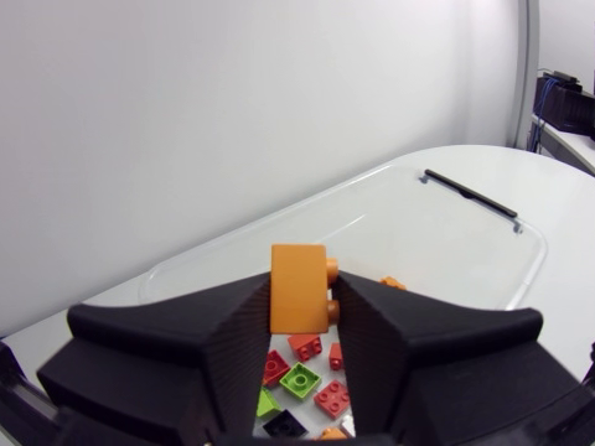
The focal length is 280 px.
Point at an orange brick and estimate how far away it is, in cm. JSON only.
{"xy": [299, 288], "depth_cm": 9.4}
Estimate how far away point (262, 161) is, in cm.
50.6
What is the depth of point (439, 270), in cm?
37.7
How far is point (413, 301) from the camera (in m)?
0.061
